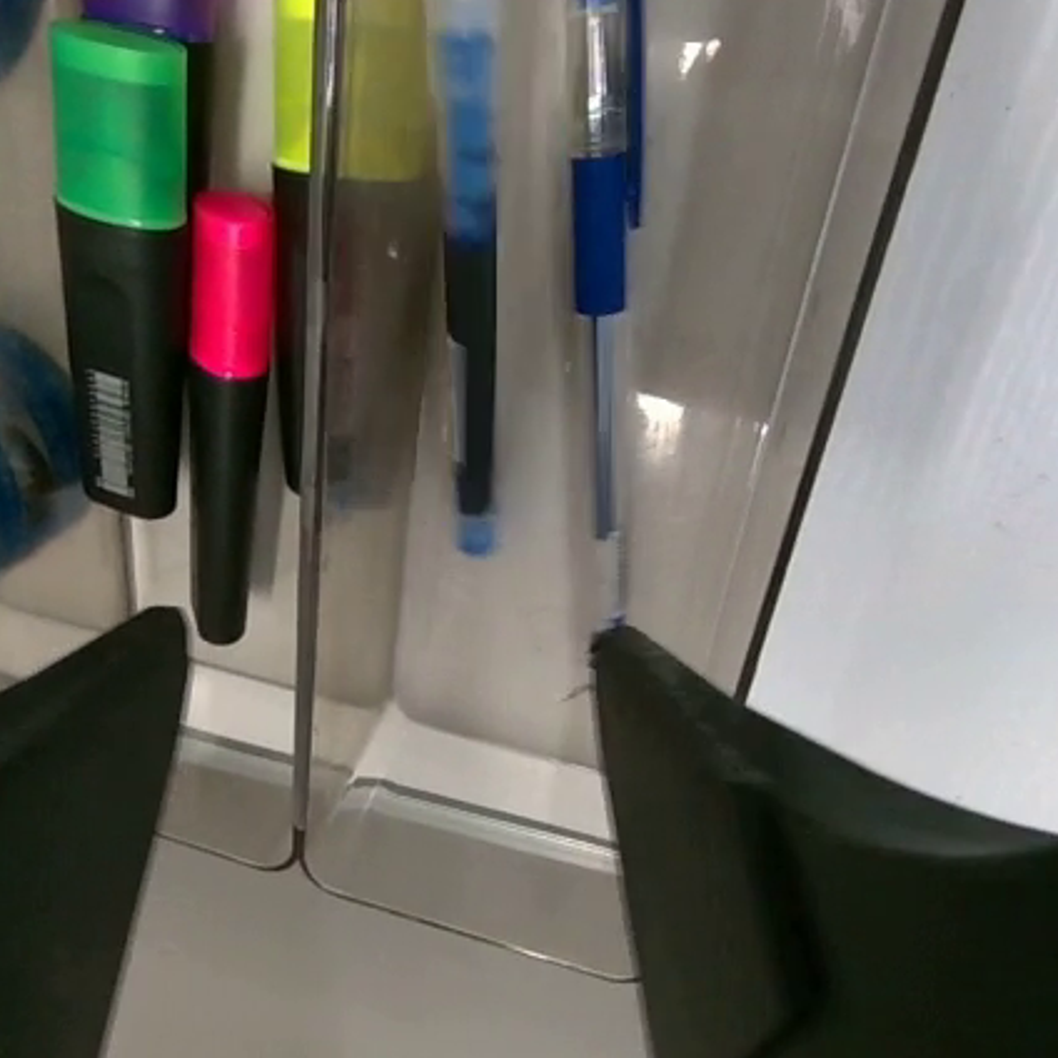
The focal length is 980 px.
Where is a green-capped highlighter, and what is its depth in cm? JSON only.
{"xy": [118, 78], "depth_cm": 17.4}
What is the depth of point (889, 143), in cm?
17.2
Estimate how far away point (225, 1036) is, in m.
0.261
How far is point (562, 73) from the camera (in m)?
0.181
